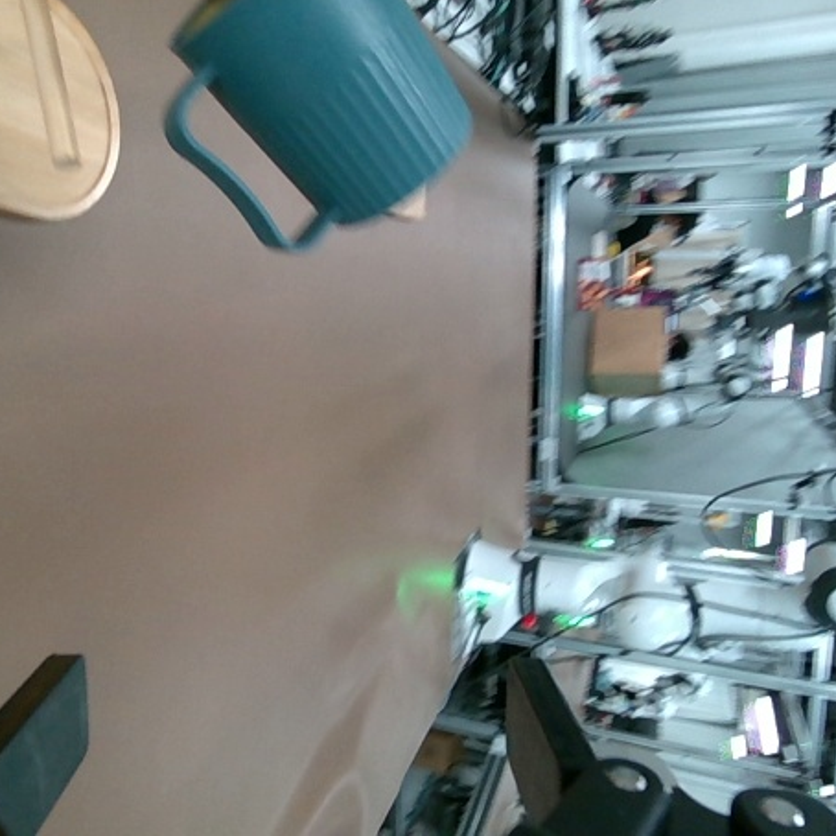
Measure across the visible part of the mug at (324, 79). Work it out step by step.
Actual size ≈ 9.9 cm
Endpoints: (191, 161), (419, 22)
Size in the image = sqrt((419 - 191)^2 + (161 - 22)^2) = 267 px
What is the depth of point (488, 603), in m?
1.410
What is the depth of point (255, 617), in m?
0.711
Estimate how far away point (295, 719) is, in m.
0.806
